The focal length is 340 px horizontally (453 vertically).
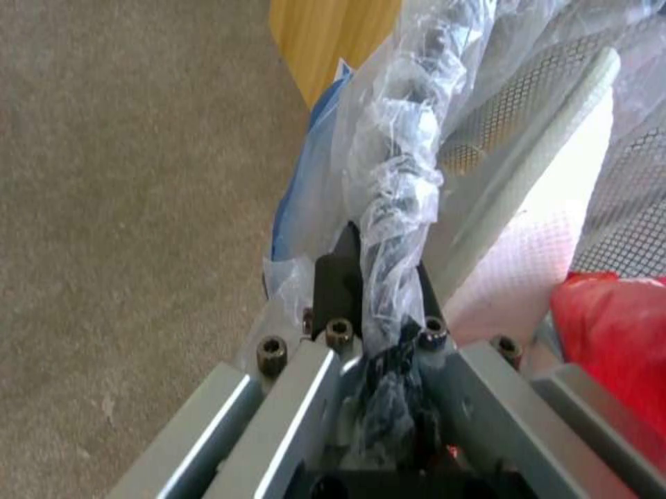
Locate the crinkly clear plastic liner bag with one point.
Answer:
[399,181]

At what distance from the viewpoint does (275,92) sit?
623mm

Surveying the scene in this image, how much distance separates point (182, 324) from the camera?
0.432 metres

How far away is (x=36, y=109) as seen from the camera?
46.1 cm

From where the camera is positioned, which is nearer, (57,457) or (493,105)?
(493,105)

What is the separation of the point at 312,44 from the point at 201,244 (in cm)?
31.1

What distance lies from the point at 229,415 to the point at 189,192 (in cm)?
47.0

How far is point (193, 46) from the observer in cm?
59.0

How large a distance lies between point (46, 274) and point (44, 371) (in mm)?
89

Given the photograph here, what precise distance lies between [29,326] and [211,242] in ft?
0.698

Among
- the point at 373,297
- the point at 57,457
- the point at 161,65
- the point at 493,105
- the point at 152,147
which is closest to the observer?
the point at 373,297

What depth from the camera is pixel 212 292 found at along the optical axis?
46.0 cm

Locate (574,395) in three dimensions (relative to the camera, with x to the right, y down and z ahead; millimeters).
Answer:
(55, 25, 76)

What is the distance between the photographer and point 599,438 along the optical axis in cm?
7.0

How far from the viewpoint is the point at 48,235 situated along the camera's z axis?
0.413 meters

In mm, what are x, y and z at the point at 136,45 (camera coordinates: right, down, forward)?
(-322, -254, 551)

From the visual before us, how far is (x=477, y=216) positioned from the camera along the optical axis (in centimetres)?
16.9

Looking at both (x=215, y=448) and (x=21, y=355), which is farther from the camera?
(x=21, y=355)
